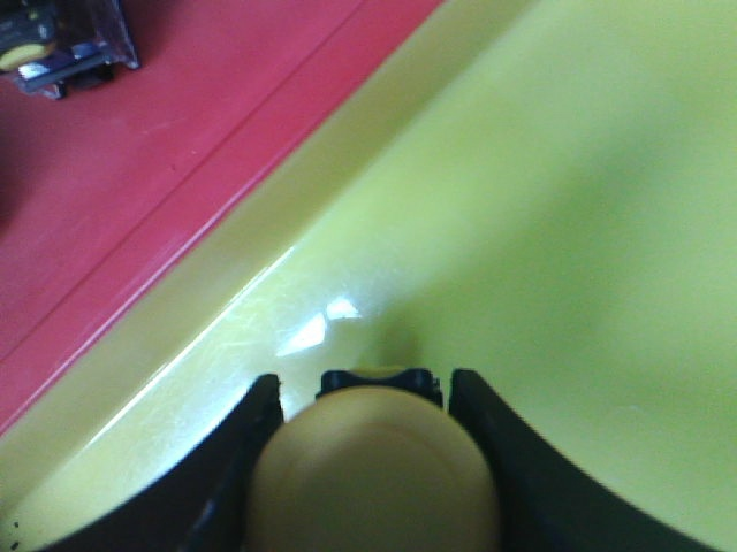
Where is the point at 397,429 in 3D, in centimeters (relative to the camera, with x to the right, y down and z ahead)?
(0.5, 2.5, 8.4)

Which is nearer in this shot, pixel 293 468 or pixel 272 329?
pixel 293 468

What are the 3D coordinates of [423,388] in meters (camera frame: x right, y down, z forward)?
(0.011, 0.023, 0.103)

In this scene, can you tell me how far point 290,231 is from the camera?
0.562 ft

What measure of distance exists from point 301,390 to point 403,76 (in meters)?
0.098

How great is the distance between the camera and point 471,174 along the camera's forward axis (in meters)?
0.171

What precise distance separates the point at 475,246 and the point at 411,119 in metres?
0.043

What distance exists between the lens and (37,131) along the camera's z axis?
0.185m

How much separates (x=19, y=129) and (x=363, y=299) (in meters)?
0.125

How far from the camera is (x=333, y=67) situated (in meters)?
0.152

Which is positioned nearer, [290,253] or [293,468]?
[293,468]

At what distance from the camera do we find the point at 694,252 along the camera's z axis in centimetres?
16.5

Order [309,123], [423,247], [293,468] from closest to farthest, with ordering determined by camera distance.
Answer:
1. [293,468]
2. [309,123]
3. [423,247]

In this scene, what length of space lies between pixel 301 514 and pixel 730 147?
15.9cm

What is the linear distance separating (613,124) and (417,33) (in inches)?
2.52

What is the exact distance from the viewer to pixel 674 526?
6.46 inches

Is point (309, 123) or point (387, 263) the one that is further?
point (387, 263)

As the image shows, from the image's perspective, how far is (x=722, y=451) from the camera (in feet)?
0.536

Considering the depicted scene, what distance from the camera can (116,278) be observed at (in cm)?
14.9

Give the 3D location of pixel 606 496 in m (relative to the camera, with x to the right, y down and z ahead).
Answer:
(0.030, 0.029, 0.072)

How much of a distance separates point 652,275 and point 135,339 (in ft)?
0.487

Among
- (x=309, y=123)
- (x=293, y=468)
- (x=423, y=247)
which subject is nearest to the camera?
(x=293, y=468)

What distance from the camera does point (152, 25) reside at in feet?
0.592
